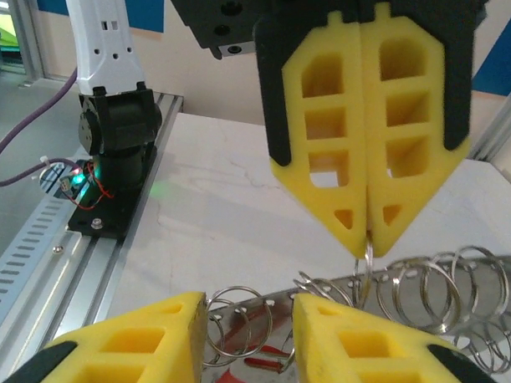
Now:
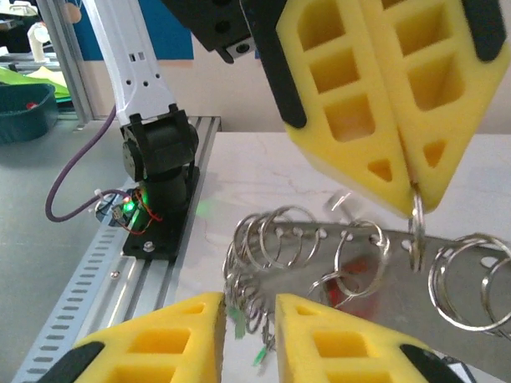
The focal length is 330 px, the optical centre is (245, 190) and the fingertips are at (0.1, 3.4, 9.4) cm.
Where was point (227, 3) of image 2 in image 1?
[235, 14]
